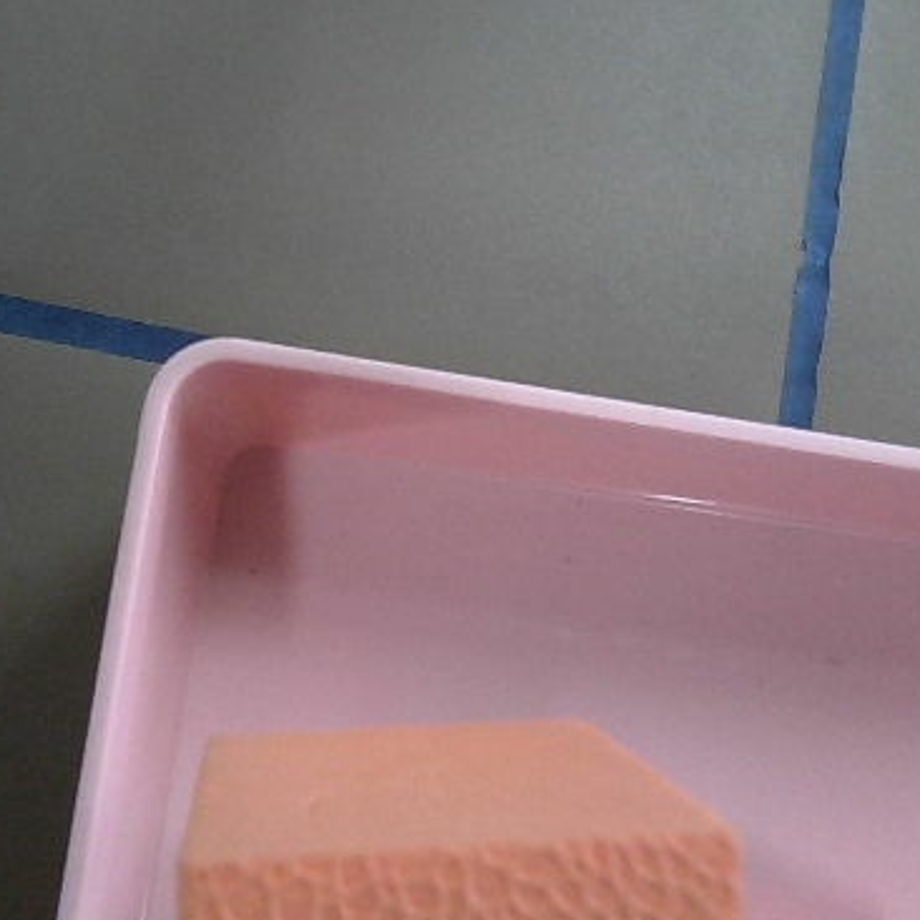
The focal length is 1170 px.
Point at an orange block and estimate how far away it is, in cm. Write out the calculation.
Position in the image: (433, 860)
Opposite edges: (182, 859), (740, 859)
Apparent size = 740 − 182 = 558 px
Actual size ≈ 6.1 cm
Depth = focal length × actual size / apparent size = 1170 × 6.1 / 558 = 12.8 cm
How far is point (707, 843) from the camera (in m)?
0.129
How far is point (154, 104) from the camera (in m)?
0.324
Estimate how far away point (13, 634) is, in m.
0.304
